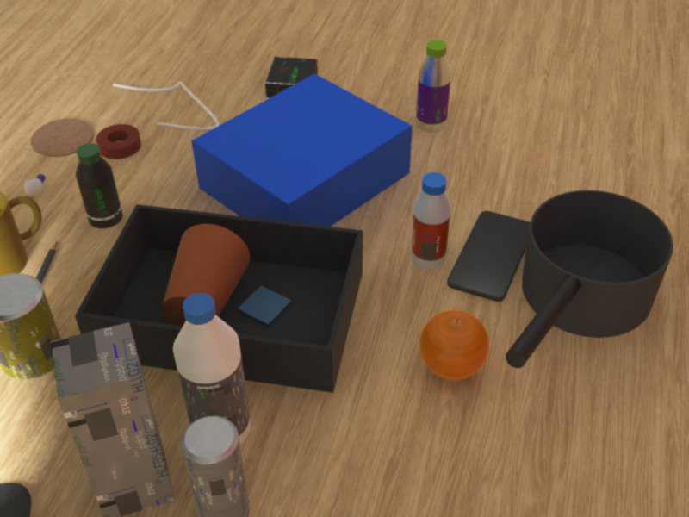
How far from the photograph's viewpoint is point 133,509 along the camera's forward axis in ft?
2.932

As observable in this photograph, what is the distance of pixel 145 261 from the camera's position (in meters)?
1.164

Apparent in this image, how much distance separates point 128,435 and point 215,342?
0.389 feet

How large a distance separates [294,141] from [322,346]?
1.203 ft

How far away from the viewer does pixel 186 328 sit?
0.850 m

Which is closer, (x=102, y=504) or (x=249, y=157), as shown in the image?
(x=102, y=504)

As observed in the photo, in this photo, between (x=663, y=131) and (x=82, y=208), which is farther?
(x=663, y=131)

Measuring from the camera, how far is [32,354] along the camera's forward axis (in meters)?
0.996

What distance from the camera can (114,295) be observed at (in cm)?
108.9

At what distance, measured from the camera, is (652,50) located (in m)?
1.544

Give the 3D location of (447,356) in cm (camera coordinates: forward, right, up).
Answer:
(97.2, 11.5, -10.9)

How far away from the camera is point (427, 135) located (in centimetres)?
136.7

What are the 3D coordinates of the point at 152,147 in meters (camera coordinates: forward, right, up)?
(1.352, -0.299, 0.172)

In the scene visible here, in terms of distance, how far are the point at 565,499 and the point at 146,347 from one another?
494 mm

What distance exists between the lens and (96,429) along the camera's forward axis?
2.600ft

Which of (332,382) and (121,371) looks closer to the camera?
(121,371)

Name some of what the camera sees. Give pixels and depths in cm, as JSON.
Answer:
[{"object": "bottle", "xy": [97, 188], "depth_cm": 116.9}]

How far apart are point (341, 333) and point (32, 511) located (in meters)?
0.381
